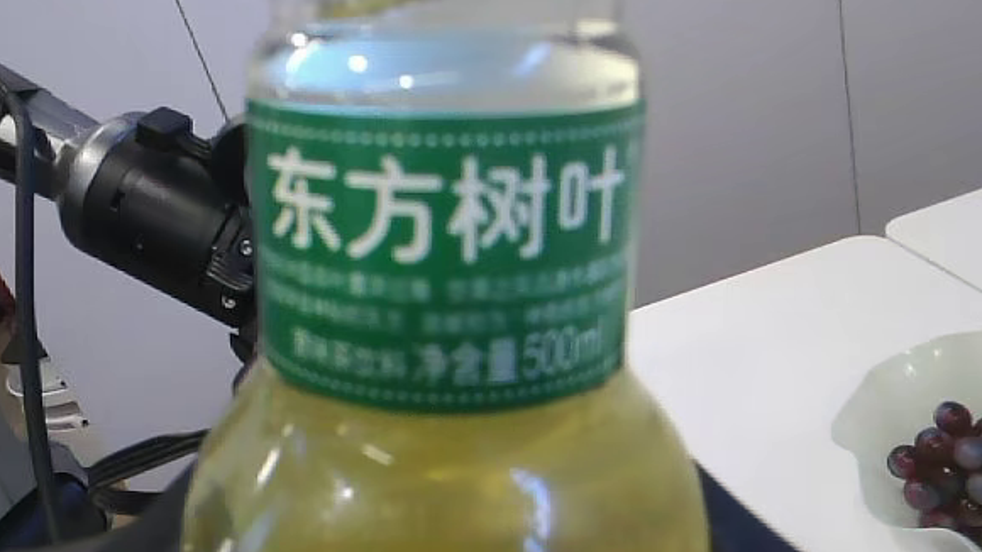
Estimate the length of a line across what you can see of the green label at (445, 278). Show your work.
Real size ~ 2.6 cm
Endpoints: (445, 410), (446, 117)
Size in the image = sqrt((446 - 445)**2 + (410 - 117)**2) = 293 px
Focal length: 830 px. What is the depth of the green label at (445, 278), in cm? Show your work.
Distance from the camera = focal length * real size / size in the image = 830 * 2.6 / 293 = 7.4 cm
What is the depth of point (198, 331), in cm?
118.8
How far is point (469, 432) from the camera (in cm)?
7.5
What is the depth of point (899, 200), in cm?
128.2
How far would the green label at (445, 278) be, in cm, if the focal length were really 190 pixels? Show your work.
Distance from the camera = focal length * real size / size in the image = 190 * 2.6 / 293 = 1.7 cm
